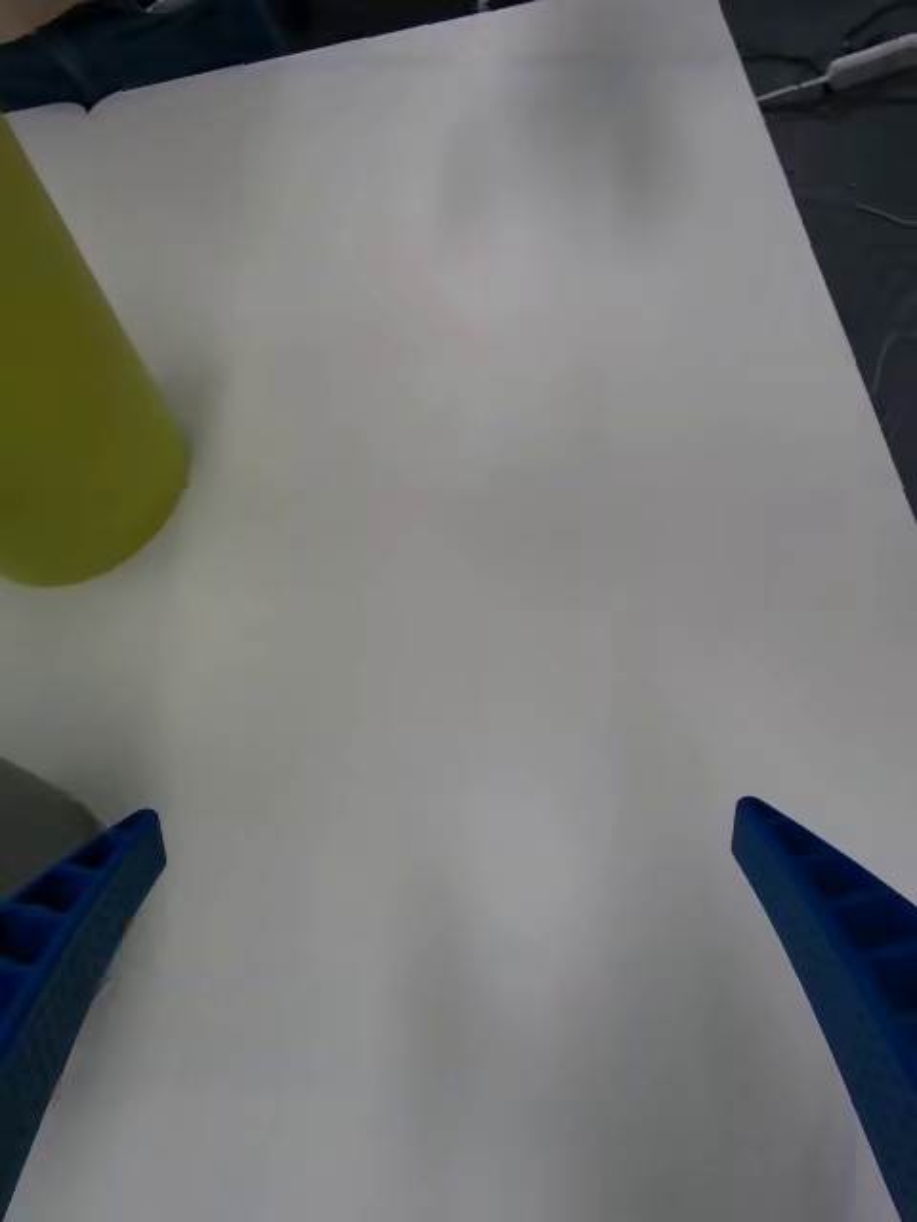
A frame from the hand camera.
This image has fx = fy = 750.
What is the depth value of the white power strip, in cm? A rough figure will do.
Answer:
174 cm.
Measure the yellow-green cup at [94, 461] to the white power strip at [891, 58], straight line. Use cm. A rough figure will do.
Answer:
218 cm.
